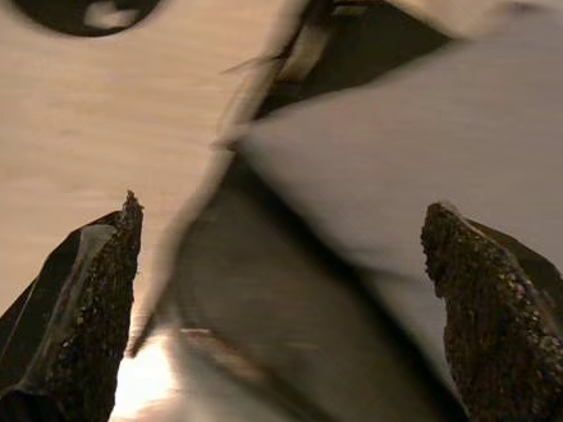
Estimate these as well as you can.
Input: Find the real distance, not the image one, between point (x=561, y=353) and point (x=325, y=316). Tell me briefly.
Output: The Euclidean distance from point (x=561, y=353) to point (x=325, y=316) measures 27.9 centimeters.
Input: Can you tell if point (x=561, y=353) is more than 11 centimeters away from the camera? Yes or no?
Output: no
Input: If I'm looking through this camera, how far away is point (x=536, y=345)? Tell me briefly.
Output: Point (x=536, y=345) is at a depth of 7.9 centimeters.
